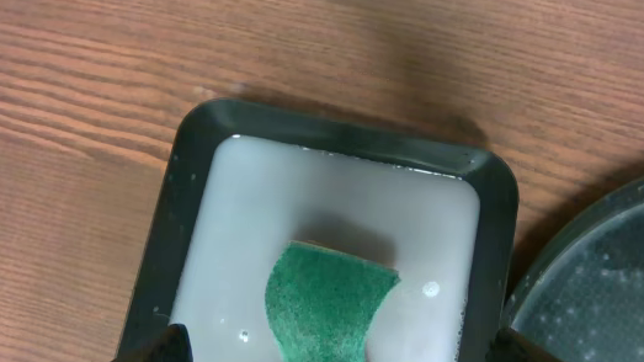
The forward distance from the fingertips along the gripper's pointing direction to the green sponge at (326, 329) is 8.8 centimeters.
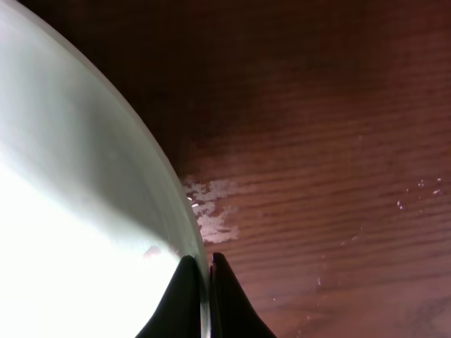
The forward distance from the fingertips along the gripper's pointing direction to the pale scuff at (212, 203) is 4.5 centimeters.
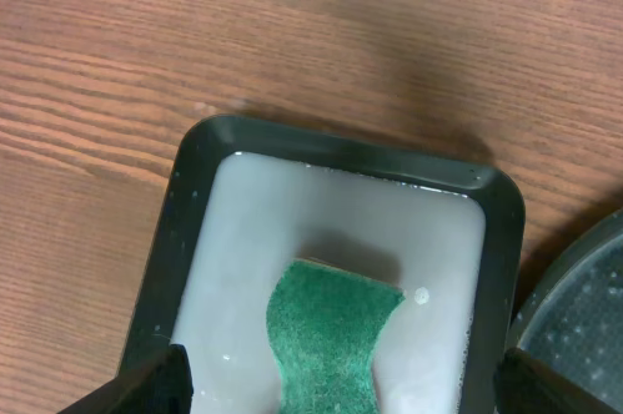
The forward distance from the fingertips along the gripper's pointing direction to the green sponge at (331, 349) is 8.7 centimeters.
